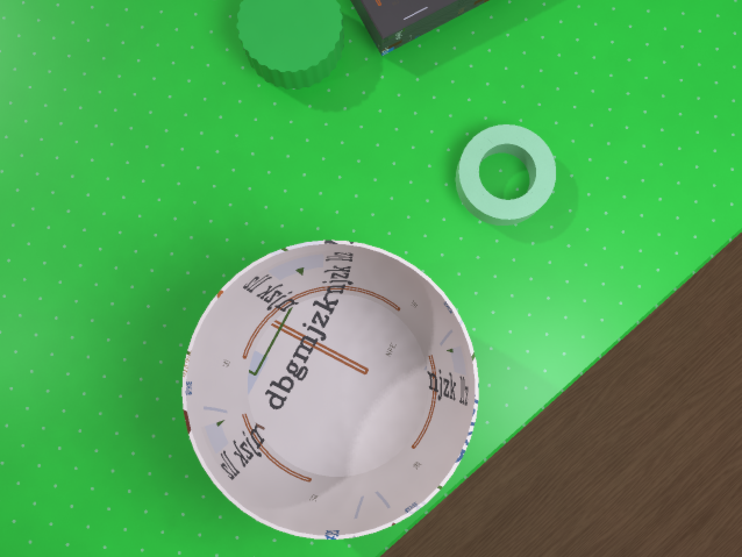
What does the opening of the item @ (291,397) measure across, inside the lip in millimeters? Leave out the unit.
131
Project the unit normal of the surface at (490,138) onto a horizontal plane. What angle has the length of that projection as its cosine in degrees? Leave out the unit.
90
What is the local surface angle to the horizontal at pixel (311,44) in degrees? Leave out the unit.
0
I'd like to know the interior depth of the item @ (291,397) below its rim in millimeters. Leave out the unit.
85
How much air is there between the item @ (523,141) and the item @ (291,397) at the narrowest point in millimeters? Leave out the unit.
64
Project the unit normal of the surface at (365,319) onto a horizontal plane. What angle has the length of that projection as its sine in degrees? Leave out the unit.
0
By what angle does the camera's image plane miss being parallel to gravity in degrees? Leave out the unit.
83
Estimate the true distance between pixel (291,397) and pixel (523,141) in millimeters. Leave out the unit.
193
